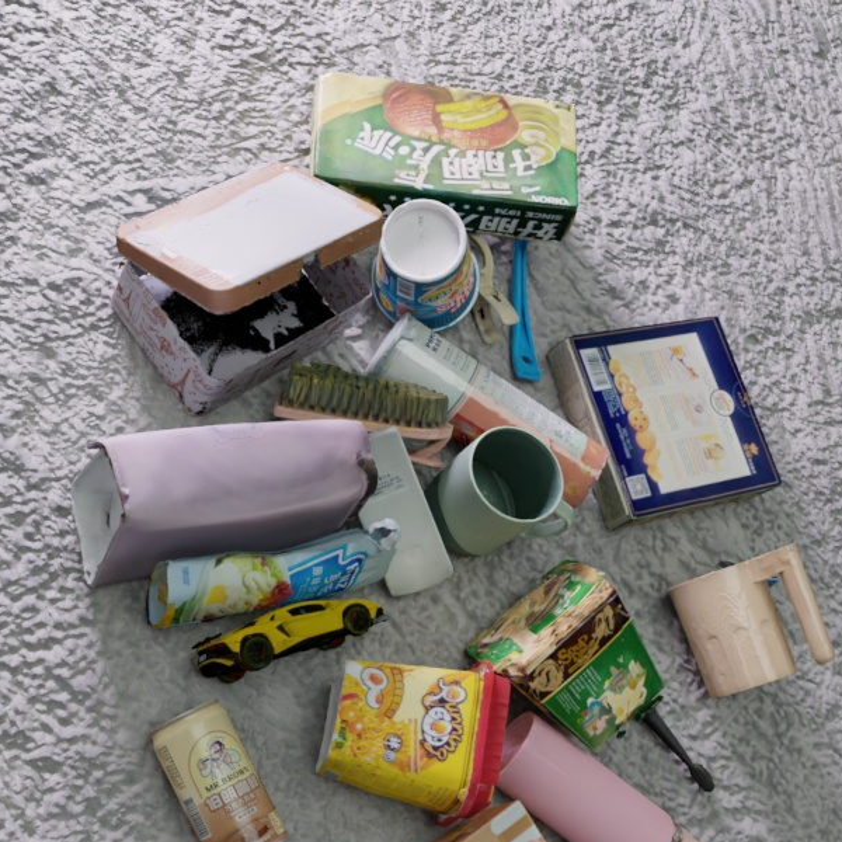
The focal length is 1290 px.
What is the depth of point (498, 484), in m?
1.02
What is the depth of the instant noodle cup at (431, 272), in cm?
109.2
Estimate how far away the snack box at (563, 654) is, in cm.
103.5
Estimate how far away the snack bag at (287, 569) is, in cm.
96.5
